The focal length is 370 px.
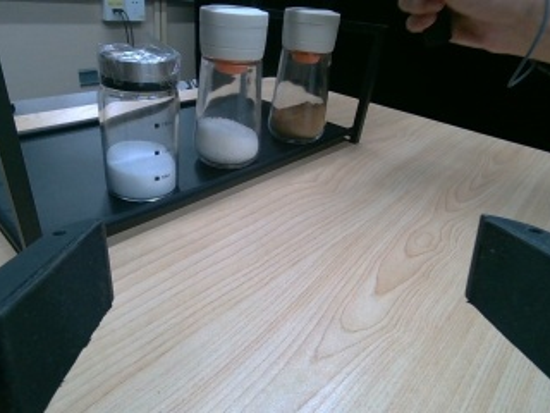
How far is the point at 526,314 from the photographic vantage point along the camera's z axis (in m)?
0.083

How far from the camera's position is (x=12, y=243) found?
0.794 feet

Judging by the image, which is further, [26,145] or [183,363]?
[26,145]

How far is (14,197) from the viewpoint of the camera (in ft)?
0.650

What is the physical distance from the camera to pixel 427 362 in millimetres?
207

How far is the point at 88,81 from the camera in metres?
1.617

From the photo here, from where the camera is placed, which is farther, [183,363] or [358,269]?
[358,269]

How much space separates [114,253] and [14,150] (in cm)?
9.5

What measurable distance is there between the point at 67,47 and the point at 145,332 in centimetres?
169.7

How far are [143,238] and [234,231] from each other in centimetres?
6.9

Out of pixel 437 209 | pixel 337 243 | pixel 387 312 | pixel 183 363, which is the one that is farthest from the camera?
pixel 437 209

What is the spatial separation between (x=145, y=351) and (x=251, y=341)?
0.185 feet

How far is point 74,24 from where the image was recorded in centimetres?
148.1

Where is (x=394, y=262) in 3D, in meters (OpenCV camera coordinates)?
(0.087, 0.041, 0.280)

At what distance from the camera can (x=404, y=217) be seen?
1.135ft

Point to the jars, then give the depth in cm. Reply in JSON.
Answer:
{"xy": [229, 85], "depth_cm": 34.5}

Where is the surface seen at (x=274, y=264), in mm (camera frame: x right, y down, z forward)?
(-1, 40, 261)

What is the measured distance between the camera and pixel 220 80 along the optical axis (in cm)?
34.3
